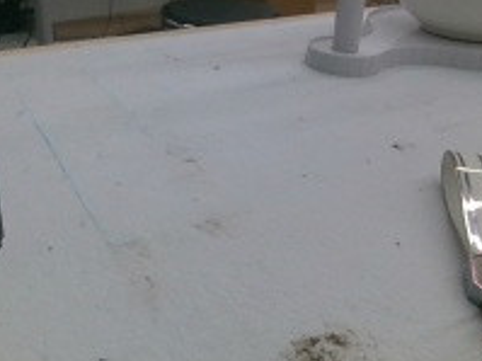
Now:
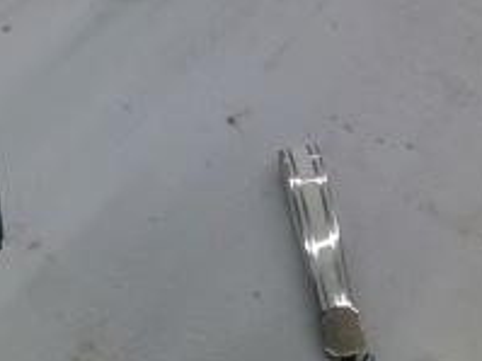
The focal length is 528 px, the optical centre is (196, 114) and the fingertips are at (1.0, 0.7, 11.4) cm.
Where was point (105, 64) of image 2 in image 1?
[290, 98]
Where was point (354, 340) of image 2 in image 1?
out of view
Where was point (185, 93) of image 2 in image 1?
[356, 125]
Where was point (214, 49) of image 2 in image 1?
[389, 112]
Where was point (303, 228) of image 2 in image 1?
[463, 194]
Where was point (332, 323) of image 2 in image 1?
out of view
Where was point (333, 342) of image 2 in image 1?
out of view
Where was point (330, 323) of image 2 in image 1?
[481, 266]
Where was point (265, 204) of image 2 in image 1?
[420, 195]
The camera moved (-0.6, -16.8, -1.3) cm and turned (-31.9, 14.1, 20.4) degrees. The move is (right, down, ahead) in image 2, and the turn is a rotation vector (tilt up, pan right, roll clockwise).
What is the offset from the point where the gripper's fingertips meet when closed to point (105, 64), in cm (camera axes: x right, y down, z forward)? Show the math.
In image 1: (290, 98)
Lens distortion: small
With the camera's turn undone = (290, 98) rotated by (31.9, -14.1, -20.4) degrees = (90, -245)
Shift in y = -245 - 64 = -309 px
Pixels from centre = -245 - 114 = -359 px
Depth = (focal length * move down - pixels from centre * move ahead) / shift = (528 * (-16.8) - (-359) * (-1.3)) / (-309) = (-8870.4 - 466.7) / (-309) = -9337.1 / (-309) = 30.2 cm
Right of the camera = (x - centre x) * depth / focal length = (105 - 196) * 30.2 / 528 = -5.2 cm
Down from the camera = (y - centre y) * depth / focal length = (64 - 114) * 30.2 / 528 = -2.9 cm
From the fingertips = (right, down, depth) - fingertips = (-5.2, -2.9, 30.2) - (1.0, 0.7, 11.4) = (-6.2, -3.6, 18.8) cm
Would closing now pinch that exact spot? no
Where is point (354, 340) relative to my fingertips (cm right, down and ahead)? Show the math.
In image 1: out of view, so can't triangulate
Estimated depth ~ 20.6 cm
Right of the camera = (x - centre x) * depth / focal length = (354 - 196) * 20.6 / 528 = 6.2 cm
Down from the camera = (y - centre y) * depth / focal length = (340 - 114) * 20.6 / 528 = 8.8 cm
From the fingertips = (right, down, depth) - fingertips = (6.2, 8.8, 20.6) - (1.0, 0.7, 11.4) = (5.2, 8.1, 9.2) cm
Would closing now pinch that exact spot? no
